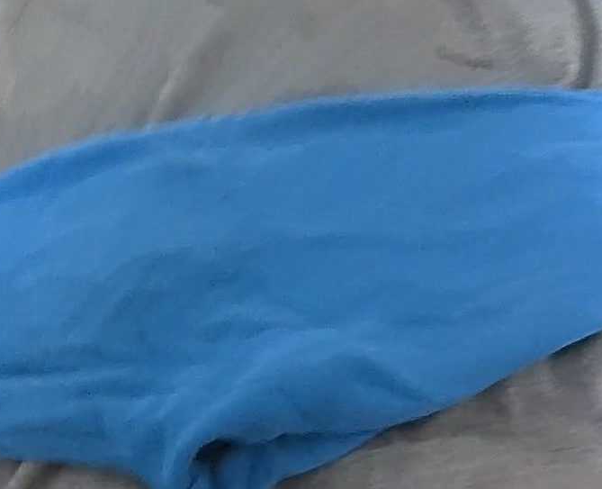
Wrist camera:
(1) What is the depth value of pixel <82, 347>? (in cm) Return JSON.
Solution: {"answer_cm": 20.9}
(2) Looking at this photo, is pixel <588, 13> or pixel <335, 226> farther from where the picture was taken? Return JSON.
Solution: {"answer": "pixel <588, 13>"}
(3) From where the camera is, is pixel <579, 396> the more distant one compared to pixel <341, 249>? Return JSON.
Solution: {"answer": false}
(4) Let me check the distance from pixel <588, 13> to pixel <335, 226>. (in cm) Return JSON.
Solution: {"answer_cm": 29.7}
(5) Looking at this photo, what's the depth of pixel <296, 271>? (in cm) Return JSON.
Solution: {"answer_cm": 22.6}
